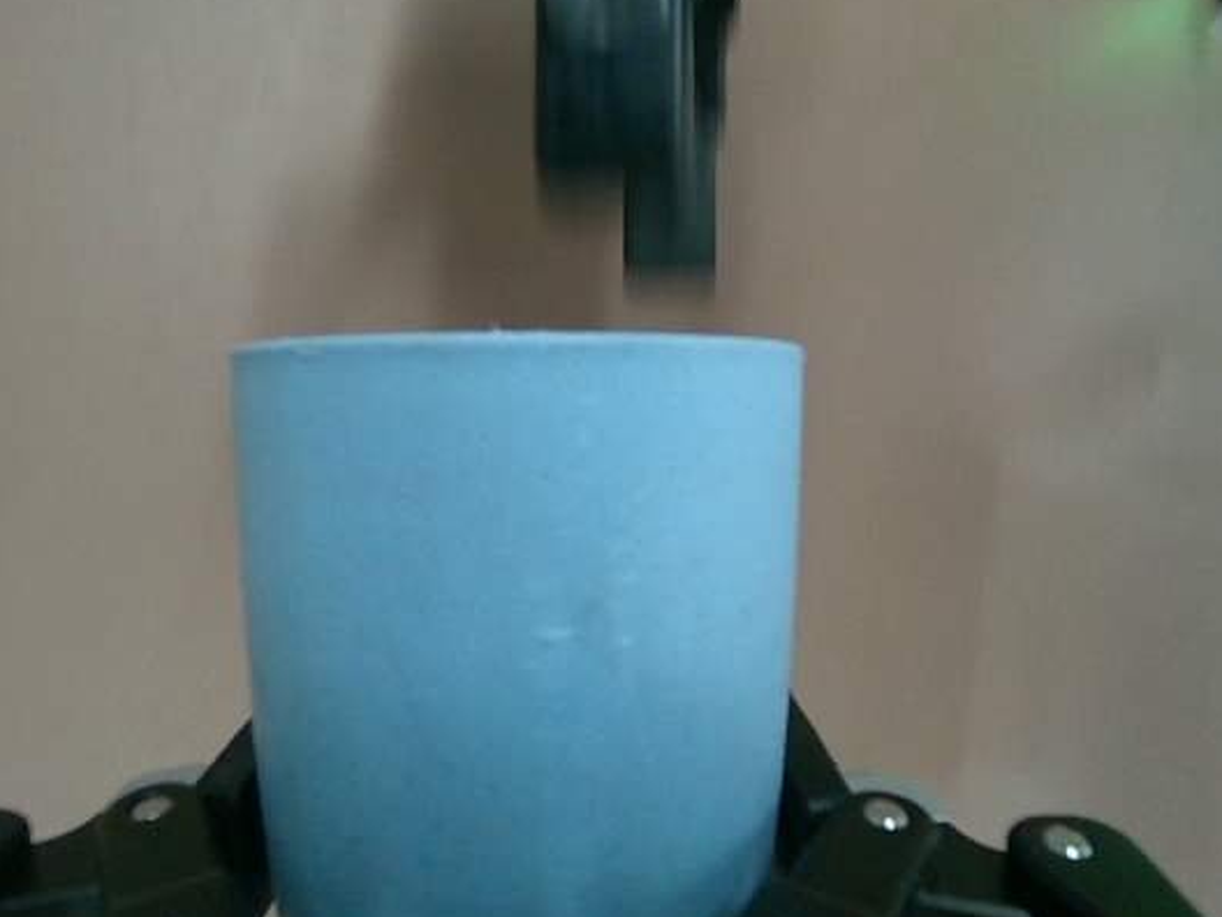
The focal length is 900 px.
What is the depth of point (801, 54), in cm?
48.6
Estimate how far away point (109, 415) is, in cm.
36.7
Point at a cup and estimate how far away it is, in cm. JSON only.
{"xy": [521, 540], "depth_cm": 8.6}
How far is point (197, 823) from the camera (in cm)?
10.7
